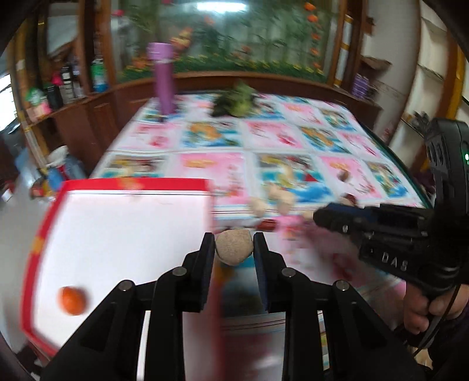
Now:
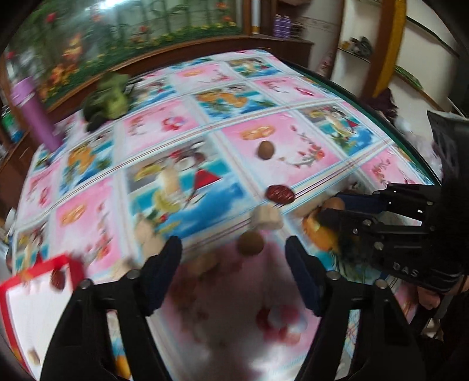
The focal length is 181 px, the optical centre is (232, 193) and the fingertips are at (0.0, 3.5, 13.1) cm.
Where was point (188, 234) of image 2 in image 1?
[298, 201]
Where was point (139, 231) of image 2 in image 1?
[271, 191]
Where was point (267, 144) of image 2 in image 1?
[344, 174]
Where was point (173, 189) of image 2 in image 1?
[290, 176]
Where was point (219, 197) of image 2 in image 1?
[316, 190]
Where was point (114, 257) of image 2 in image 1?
[247, 200]
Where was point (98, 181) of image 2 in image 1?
[229, 152]
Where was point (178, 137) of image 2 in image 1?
[291, 149]
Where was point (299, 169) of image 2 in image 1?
[360, 193]
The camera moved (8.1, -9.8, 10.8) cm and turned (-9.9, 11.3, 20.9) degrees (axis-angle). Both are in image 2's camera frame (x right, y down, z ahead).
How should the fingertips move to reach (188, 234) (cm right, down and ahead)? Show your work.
Match in image 1: (298, 201)
Lens distortion: small
Without the rotation = (298, 201) rotated by (9.9, -11.3, -20.9) degrees = (254, 153)
Shift in y = 153 - 234 = -81 px
Pixels from centre = 153 - 193 = -40 px
Depth = (focal length * move down - pixels from centre * move ahead) / shift = (181 * (-9.8) - (-40) * 10.8) / (-81) = (-1773.8 - (-432)) / (-81) = -1341.8 / (-81) = 16.6 cm
Right of the camera: about -4.2 cm
Down from the camera: about 4.0 cm
From the fingertips = (right, down, depth) - fingertips = (-4.2, 4.0, 16.6) - (0.0, 3.5, 13.1) = (-4.2, 0.5, 3.5) cm
Between the fingers? no
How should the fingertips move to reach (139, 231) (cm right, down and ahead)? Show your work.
Match in image 1: (271, 191)
Lens distortion: too large to triangulate
Depth by eye: about 15.1 cm
Right of the camera: about -8.8 cm
Down from the camera: about 3.6 cm
From the fingertips = (right, down, depth) - fingertips = (-8.8, 3.6, 15.1) - (0.0, 3.5, 13.1) = (-8.8, 0.1, 2.0) cm
Between the fingers? no
